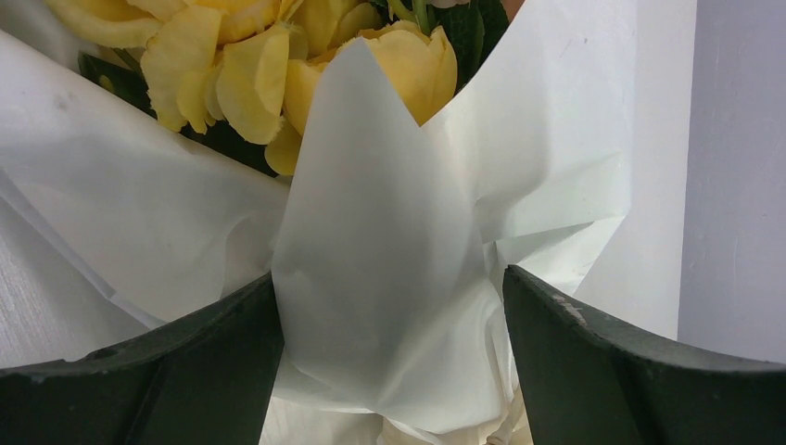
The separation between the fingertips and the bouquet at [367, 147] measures 0.059 m.
